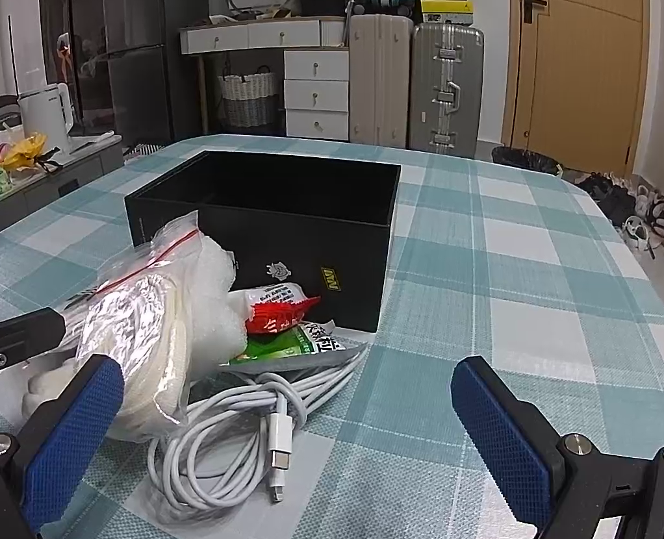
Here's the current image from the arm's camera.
Compute the depth of the point at <125, 70> in camera coordinates.
It's 203 cm away.
What is the direct line distance between the point at <227, 6> and the point at <153, 370>?
It comes to 267 cm.
For this image, determine the depth of the point at <551, 97>.
Depth: 195 cm.
How far is the point at <516, 121> from where the picture was taken?
The camera is 210 cm from the point at <516, 121>.
